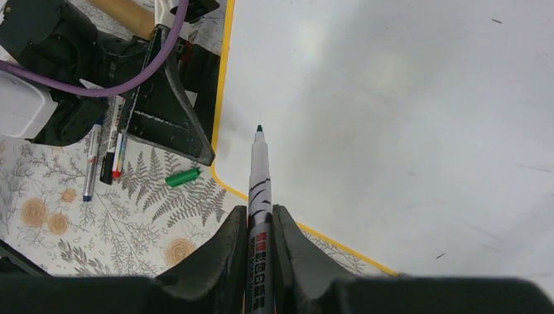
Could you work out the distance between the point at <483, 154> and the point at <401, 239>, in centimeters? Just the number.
11.7
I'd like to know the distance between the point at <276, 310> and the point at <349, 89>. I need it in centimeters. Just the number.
20.8
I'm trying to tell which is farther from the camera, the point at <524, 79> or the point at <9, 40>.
point at <9, 40>
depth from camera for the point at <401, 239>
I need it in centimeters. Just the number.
34.1
